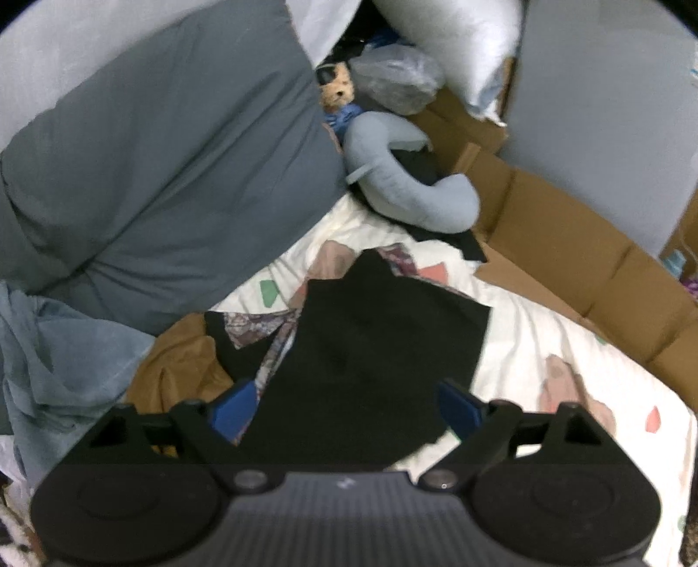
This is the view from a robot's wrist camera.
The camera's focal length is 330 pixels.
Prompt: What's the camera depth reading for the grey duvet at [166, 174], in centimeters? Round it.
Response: 33 centimeters

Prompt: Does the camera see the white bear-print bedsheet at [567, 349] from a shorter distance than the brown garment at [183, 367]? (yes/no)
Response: no

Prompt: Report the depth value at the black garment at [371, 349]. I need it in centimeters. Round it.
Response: 41 centimeters

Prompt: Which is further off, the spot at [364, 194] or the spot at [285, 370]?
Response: the spot at [364, 194]

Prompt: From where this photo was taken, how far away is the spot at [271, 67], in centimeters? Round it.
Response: 37 centimeters

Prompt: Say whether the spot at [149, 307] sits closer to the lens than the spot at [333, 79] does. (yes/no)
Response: yes

